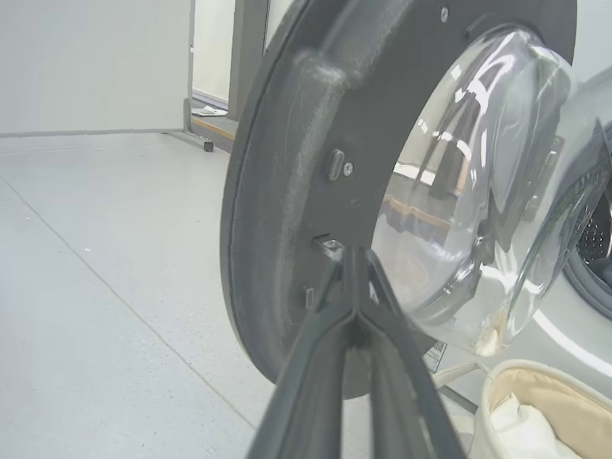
Of pixel (53, 4) and pixel (504, 147), the shallower in depth is pixel (504, 147).
Of pixel (227, 115) and pixel (453, 159), the shallower in depth is pixel (453, 159).
The distance from the camera to pixel (489, 209) comes out to 0.223 m.
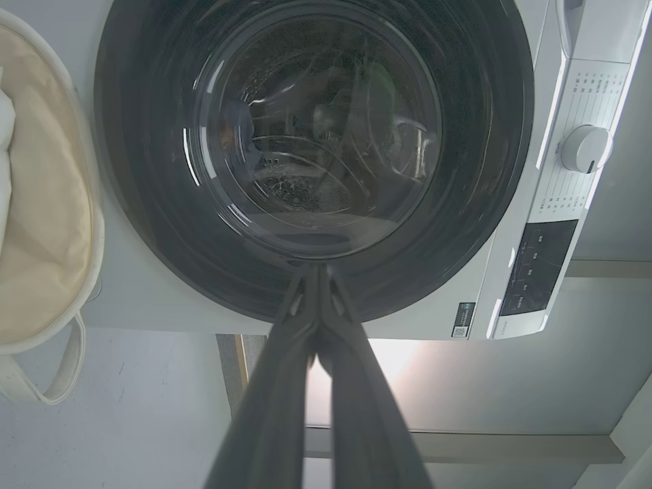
Of pixel (110, 343) and pixel (490, 212), the shallower in depth is pixel (490, 212).
Of pixel (466, 132) and pixel (77, 454), the shallower in depth is pixel (466, 132).
The distance from the camera to pixel (139, 96) comes out to 0.364 m.
